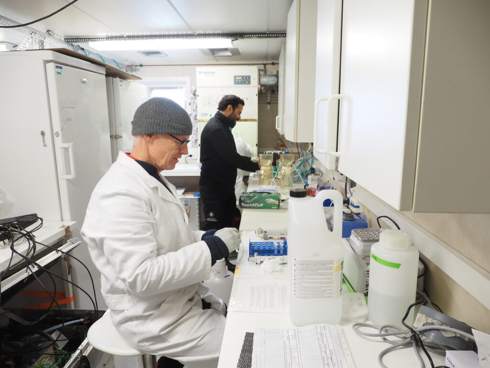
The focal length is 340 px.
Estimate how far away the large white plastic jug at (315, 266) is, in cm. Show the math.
Edges: (319, 191), (318, 324)
Actual span ≈ 36.1 cm
Apparent span = √((319 − 318)² + (324 − 191)²) = 133 px
Distance = focal length × actual span / apparent span = 340 × 36.1 / 133 = 92.3 cm
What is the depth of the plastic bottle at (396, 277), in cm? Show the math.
Edges: (396, 229), (390, 324)
Actual span ≈ 26.2 cm
Apparent span = √((396 − 390)² + (324 − 229)²) = 95 px
Distance = focal length × actual span / apparent span = 340 × 26.2 / 95 = 93.8 cm
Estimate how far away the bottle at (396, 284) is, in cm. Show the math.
Edges: (396, 229), (390, 325)
Actual span ≈ 26.3 cm
Apparent span = √((396 − 390)² + (325 − 229)²) = 96 px
Distance = focal length × actual span / apparent span = 340 × 26.3 / 96 = 93.1 cm
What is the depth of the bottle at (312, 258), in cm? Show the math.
Edges: (319, 191), (319, 324)
Actual span ≈ 36.0 cm
Apparent span = 324 − 191 = 133 px
Distance = focal length × actual span / apparent span = 340 × 36.0 / 133 = 92.0 cm
